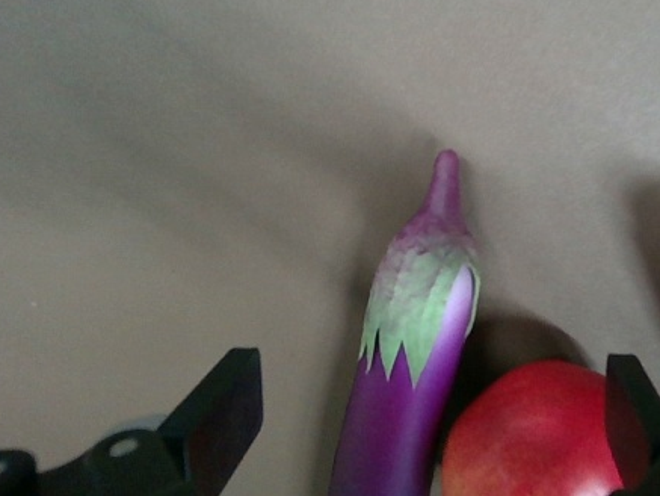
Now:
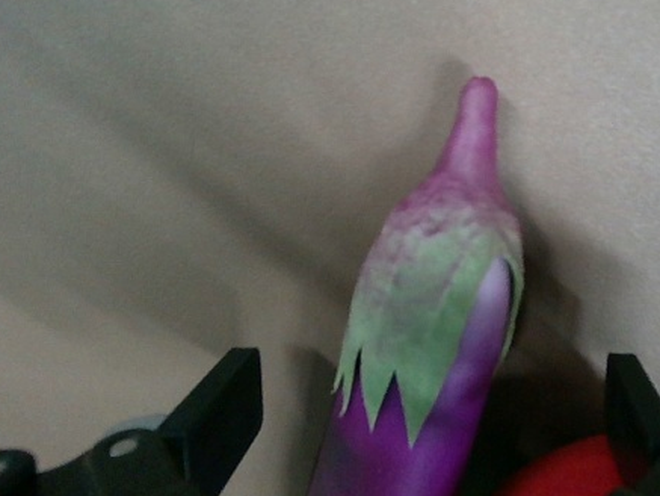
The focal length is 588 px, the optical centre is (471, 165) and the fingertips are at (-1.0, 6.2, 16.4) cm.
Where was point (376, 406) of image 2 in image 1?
[390, 364]
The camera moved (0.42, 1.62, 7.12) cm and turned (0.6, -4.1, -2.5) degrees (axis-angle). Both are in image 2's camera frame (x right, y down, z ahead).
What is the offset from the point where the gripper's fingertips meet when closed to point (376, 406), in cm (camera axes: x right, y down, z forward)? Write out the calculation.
Same point in image 1: (390, 364)
Lens distortion: small
Corrected for the turn = (390, 364) rotated by (-0.6, 4.1, 2.5) degrees = (424, 367)
Parallax in x = 424 - 376 = 48 px
Pixels from centre = 424 - 471 = -47 px
Depth = (focal length * move right - pixels from centre * move ahead) / parallax = (588 * 0.42 - (-47) * 7.12) / 48 = (246.96 - (-334.64)) / 48 = 581.6 / 48 = 12.1 cm
Right of the camera = (x - centre x) * depth / focal length = (376 - 471) * 12.1 / 588 = -2.0 cm
Down from the camera = (y - centre y) * depth / focal length = (406 - 165) * 12.1 / 588 = 5.0 cm
From the fingertips = (right, down, depth) - fingertips = (-2.0, 5.0, 12.1) - (-1.0, 6.2, 16.4) = (-1.0, -1.2, -4.3) cm
Is that point where the fingertips would close? maybe
